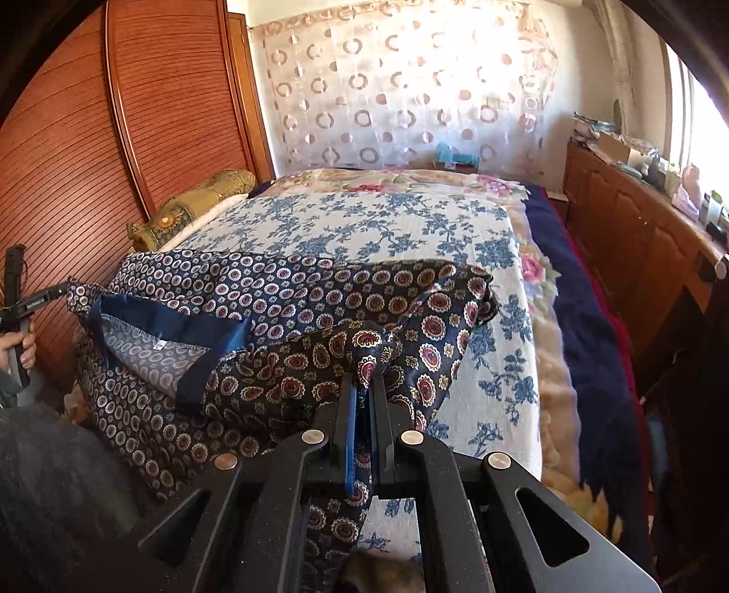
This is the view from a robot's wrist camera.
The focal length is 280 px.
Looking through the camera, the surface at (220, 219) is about 1.6 feet away.
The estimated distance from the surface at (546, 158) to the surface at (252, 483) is 7.8 feet.
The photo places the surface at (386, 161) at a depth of 6.6 feet.
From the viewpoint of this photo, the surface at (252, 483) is 0.2 feet away.
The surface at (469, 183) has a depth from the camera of 4.0 feet.
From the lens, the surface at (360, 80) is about 5.2 feet away.
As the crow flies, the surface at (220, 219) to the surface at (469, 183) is 3.8 feet.
